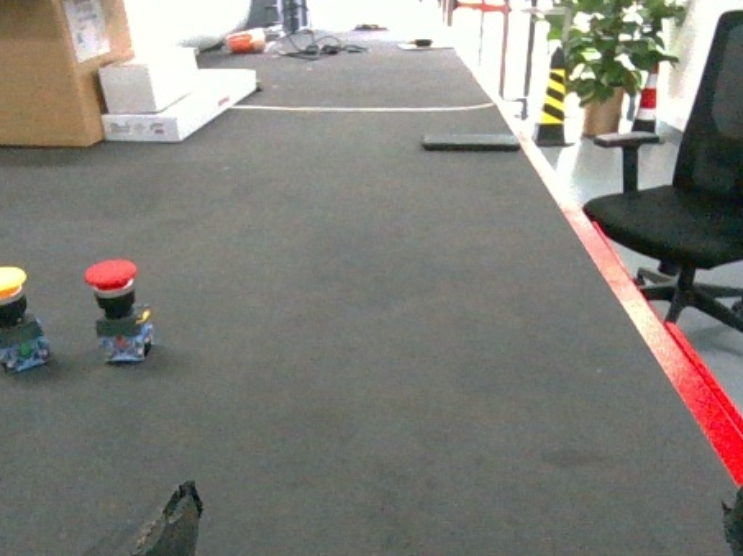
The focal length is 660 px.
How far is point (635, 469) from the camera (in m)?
0.429
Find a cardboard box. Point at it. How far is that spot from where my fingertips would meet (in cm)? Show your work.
Where the fingertips would meet: pixel (457, 503), depth ≈ 10.1 cm
Cardboard box: pixel (145, 84), depth ≈ 112.1 cm
Ahead = object depth - fingertip depth = 112.1 - 10.1 = 102.0 cm
Right of the fingertips ≈ -44.4 cm
Down from the fingertips ≈ -48.8 cm
Total distance = √(ahead² + right² + down²) = √(102.0² + (-44.4)² + (-48.8)²) = 121.5 cm
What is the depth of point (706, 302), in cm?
206.7
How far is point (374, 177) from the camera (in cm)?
98.7
